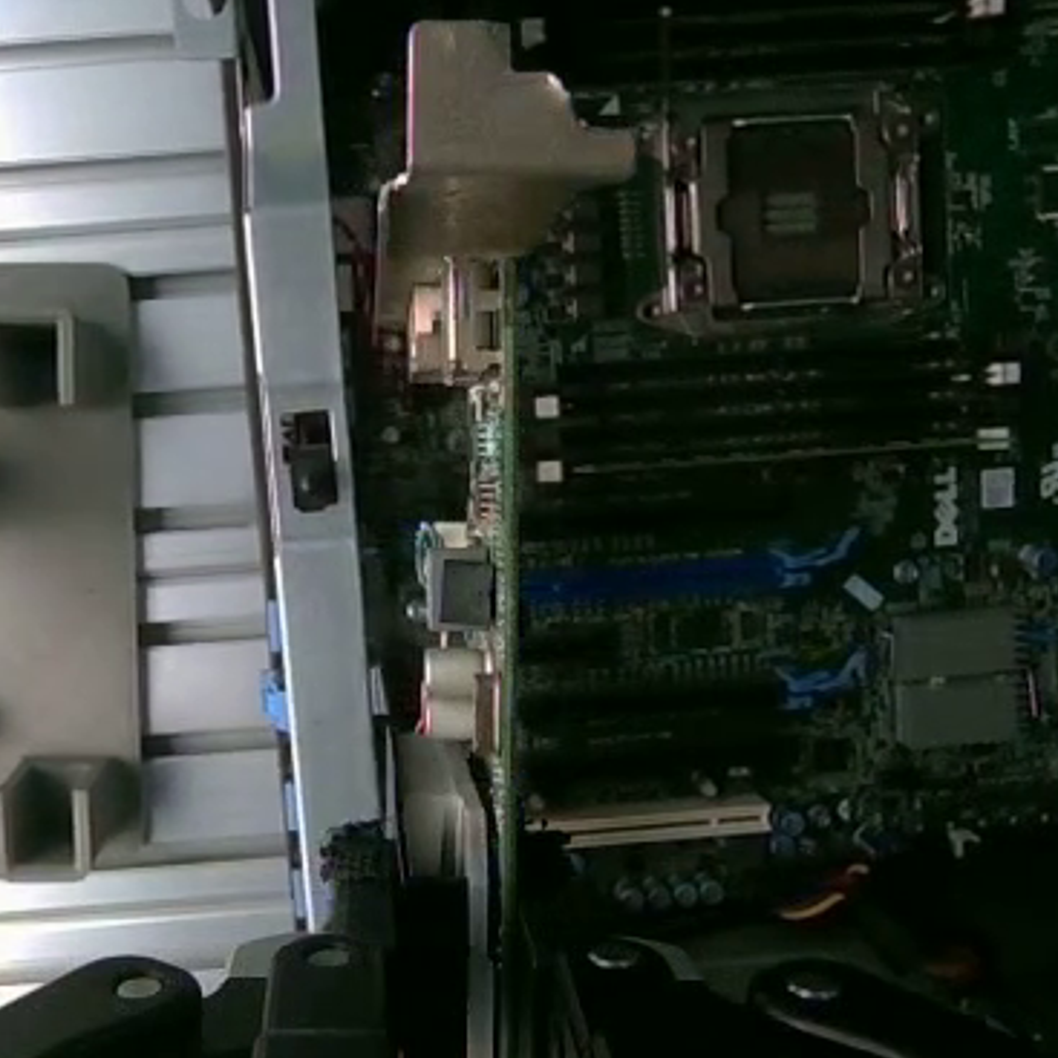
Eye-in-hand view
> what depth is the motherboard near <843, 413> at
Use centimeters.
Maybe 37.4 centimeters.
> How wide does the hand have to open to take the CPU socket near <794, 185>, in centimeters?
Maybe 8.2 centimeters.
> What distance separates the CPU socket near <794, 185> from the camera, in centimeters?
About 36.6 centimeters from the camera.
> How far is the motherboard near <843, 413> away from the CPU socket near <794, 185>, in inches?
Roughly 3.0 inches in a straight line.
